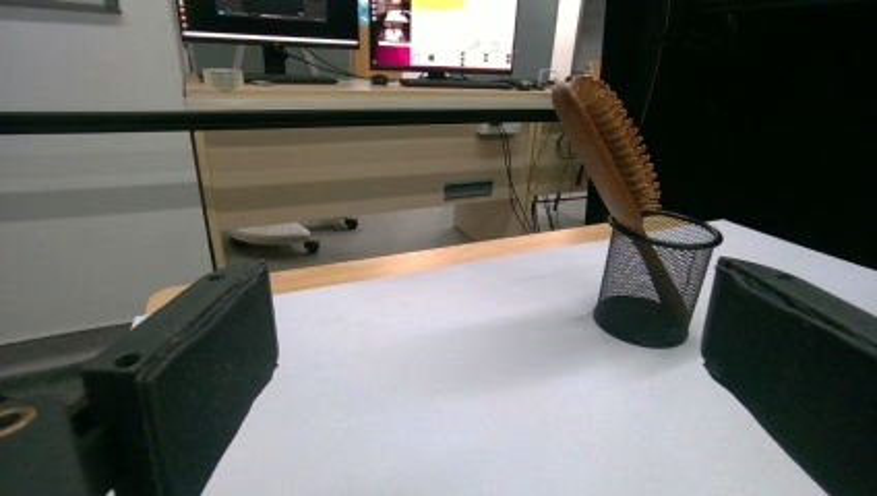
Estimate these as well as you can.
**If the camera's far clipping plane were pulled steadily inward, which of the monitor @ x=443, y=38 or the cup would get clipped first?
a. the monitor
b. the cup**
a.

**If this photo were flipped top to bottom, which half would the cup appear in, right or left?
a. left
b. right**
b.

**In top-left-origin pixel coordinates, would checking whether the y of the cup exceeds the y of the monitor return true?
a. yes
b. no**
a.

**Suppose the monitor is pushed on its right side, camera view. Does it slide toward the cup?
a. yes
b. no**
b.

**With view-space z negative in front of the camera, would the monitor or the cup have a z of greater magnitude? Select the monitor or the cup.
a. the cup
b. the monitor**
b.

